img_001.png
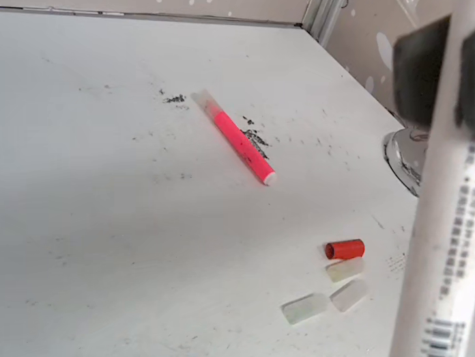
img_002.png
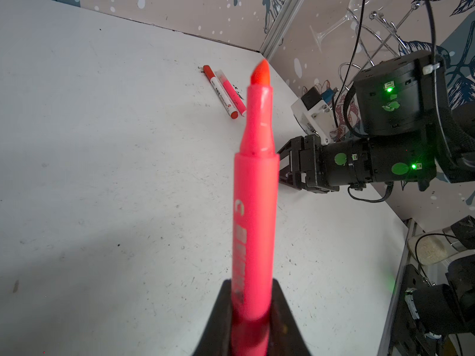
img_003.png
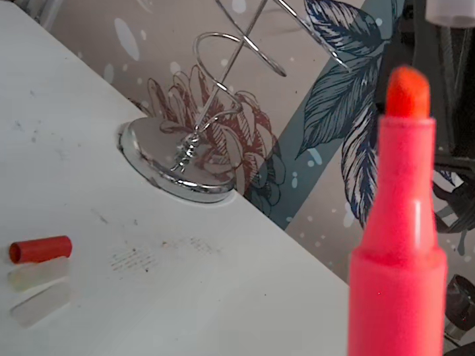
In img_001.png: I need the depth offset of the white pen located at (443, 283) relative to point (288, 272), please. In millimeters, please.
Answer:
-329 millimeters.
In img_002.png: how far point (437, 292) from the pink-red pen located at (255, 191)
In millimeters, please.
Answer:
443 millimeters.
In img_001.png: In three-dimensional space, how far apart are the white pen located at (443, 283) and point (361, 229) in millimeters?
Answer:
412 millimeters.
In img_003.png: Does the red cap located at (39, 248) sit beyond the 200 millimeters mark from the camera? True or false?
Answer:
True.
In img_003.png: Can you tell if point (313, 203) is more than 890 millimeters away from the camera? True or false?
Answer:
False.
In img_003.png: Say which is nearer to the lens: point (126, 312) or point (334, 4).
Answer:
Point (126, 312).
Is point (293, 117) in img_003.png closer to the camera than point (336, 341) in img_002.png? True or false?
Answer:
False.
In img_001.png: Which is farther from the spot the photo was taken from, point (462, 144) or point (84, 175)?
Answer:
Point (84, 175).
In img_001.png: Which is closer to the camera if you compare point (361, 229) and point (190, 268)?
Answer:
Point (190, 268).
